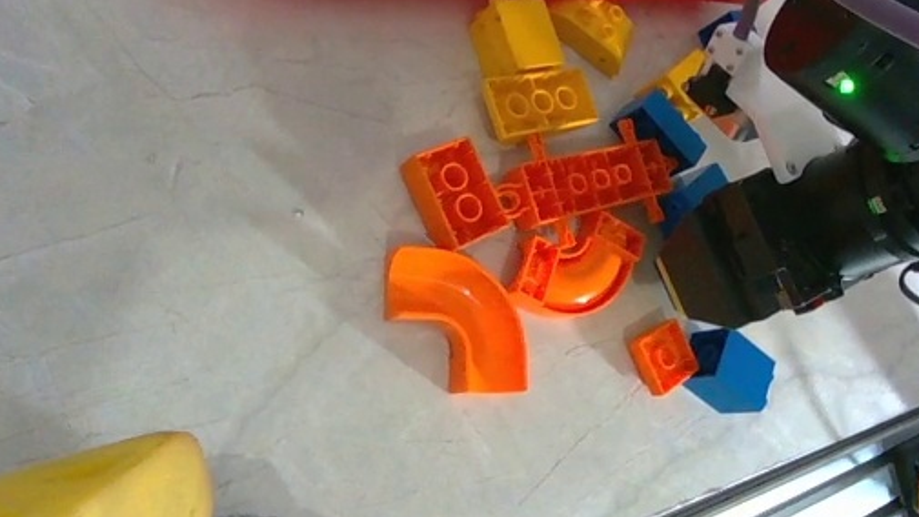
In Hebrew reading order, which of the curved orange arch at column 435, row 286 or the blue brick at column 736, row 370 would be read first? Return JSON. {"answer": "the blue brick"}
In the camera's image, would moving the blue brick at column 736, row 370 straight to the left head it toward the curved orange arch? Return JSON. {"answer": "yes"}
